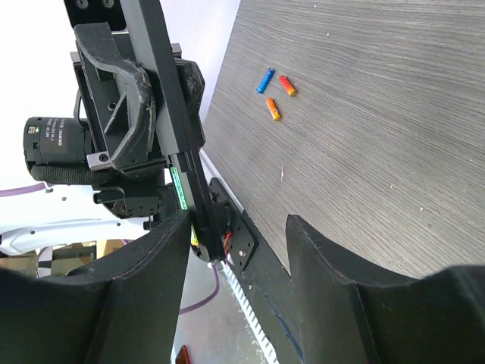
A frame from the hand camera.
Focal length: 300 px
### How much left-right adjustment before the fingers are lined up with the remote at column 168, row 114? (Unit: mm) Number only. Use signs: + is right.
-30

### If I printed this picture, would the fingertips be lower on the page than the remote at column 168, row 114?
yes

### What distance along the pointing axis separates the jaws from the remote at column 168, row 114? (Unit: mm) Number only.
22

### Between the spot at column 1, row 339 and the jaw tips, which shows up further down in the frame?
the spot at column 1, row 339

